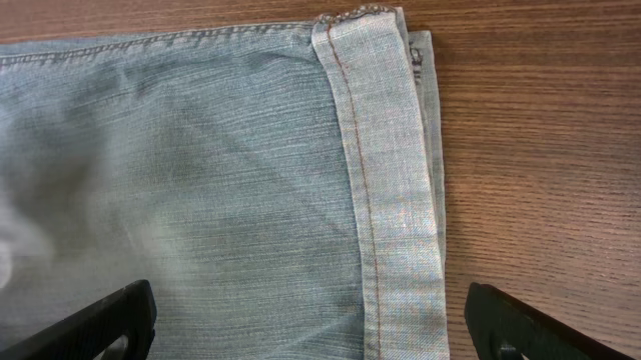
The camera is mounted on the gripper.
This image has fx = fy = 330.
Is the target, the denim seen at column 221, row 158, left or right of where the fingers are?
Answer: Left
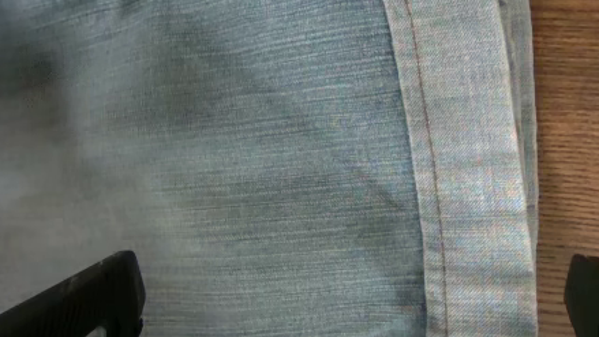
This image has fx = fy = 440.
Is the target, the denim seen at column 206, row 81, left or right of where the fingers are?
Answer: Left
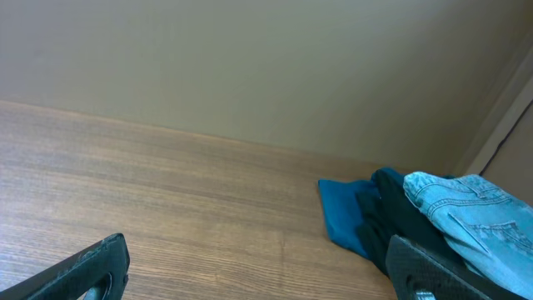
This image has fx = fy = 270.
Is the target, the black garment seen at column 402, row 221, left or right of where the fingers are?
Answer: Right
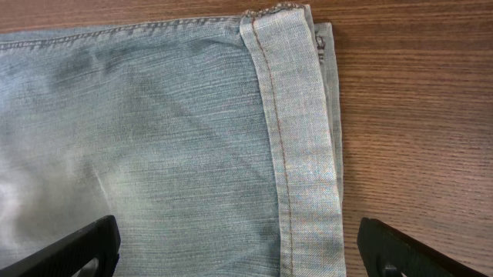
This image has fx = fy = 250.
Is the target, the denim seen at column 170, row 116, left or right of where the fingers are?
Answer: Left
